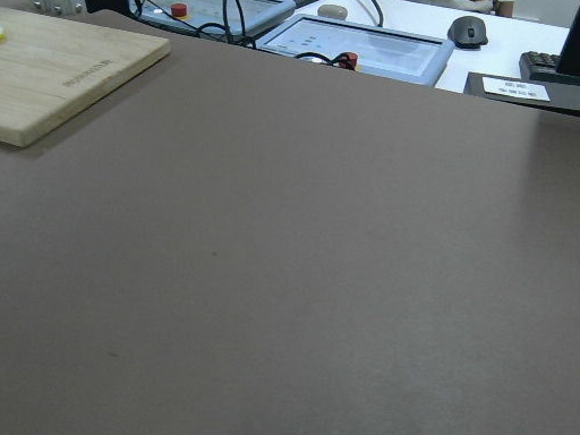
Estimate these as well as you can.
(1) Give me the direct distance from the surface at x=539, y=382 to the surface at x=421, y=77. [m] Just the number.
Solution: 0.573
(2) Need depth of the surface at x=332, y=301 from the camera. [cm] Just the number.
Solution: 32.3
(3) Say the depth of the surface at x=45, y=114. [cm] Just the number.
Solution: 45.5
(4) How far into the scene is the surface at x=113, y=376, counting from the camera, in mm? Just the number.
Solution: 273
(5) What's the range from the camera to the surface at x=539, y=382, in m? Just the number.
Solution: 0.285
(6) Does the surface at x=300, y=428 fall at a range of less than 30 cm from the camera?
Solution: Yep.
